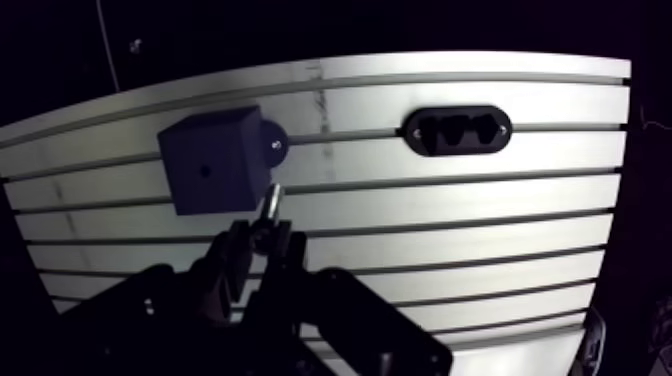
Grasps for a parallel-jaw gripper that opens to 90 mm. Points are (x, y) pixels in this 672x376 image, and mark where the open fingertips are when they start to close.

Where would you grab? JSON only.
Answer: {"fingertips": [[458, 103], [460, 164]]}

